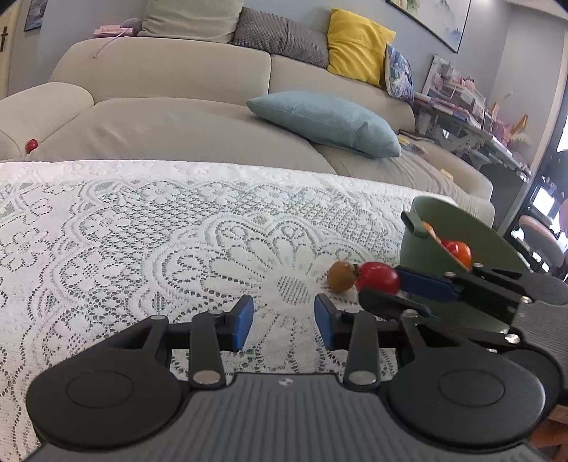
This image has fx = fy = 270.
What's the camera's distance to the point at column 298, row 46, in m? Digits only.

1.029

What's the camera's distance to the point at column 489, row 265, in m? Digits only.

0.294

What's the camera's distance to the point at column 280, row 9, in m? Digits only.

0.972

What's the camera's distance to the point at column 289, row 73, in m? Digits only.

1.058

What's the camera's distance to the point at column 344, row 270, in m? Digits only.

0.235

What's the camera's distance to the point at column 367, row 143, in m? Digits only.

0.680

